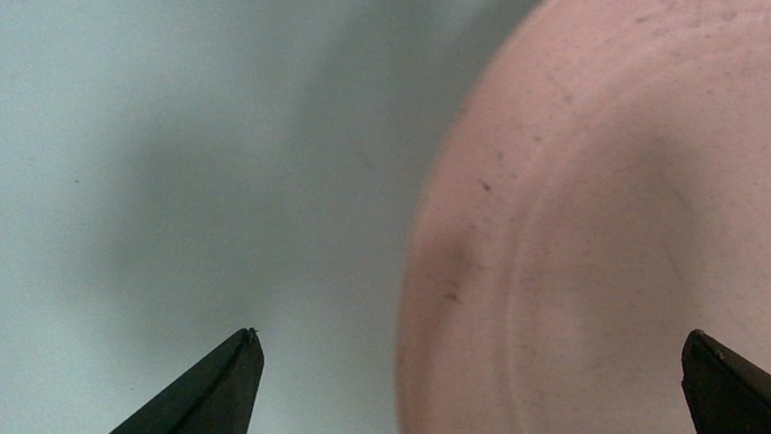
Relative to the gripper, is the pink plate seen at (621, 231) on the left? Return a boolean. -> False
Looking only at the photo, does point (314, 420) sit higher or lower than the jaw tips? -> Lower.
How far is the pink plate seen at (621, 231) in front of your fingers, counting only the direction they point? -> Approximately 0.045 meters.
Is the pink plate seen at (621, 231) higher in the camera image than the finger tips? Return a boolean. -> True.
